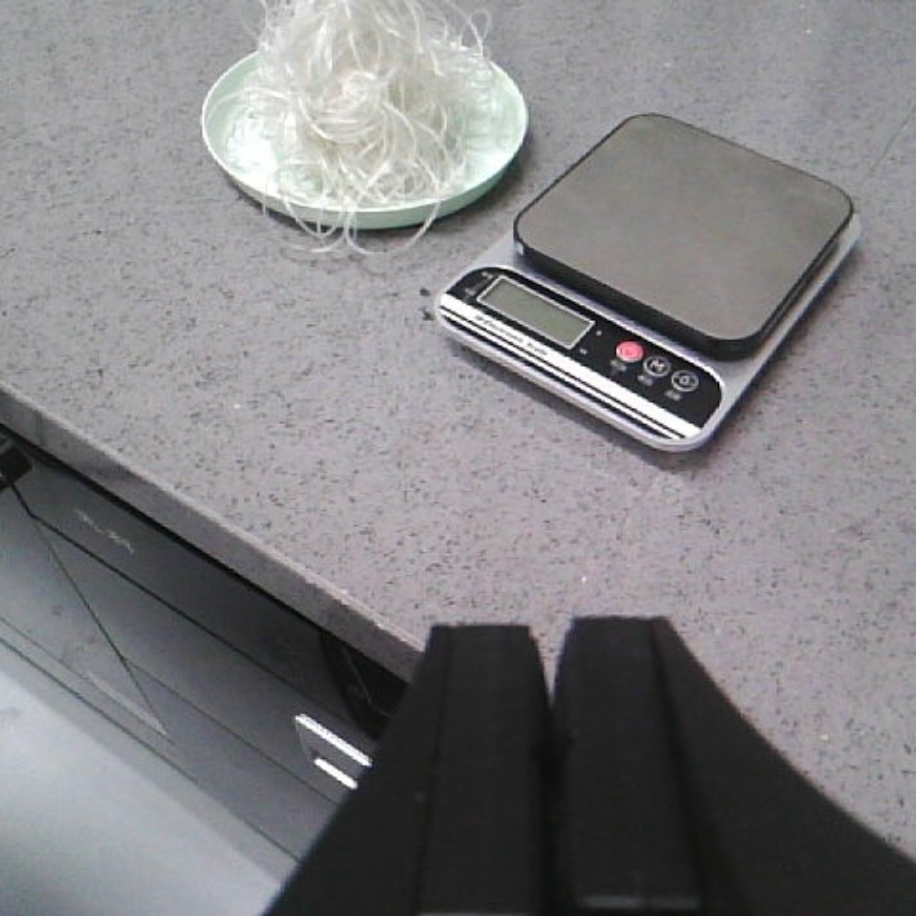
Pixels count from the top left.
Please check if the scale's width goes beyond 2.6 inches.
=> Yep
How far from the camera would you say the plate is?
=> Close to 20.9 inches.
